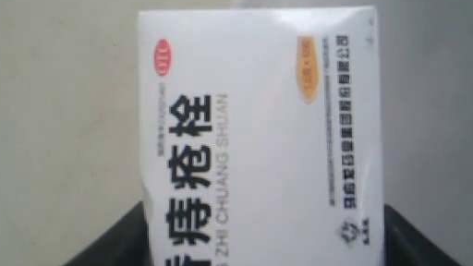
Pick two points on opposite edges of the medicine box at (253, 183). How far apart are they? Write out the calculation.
Actual span ~ 5.0 cm
Edges: (143, 185), (382, 181)
Span in the image = sqrt((382 - 143)**2 + (185 - 181)**2) = 239 px
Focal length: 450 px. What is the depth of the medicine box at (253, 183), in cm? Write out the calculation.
Depth = focal length * actual span / span in the image = 450 * 5.0 / 239 = 9.4 cm
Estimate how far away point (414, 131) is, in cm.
17.9
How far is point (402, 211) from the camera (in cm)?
17.7
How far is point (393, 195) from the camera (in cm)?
17.8
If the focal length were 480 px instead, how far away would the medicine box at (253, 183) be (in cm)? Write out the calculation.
Depth = focal length * actual span / span in the image = 480 * 5.0 / 239 = 10.0 cm
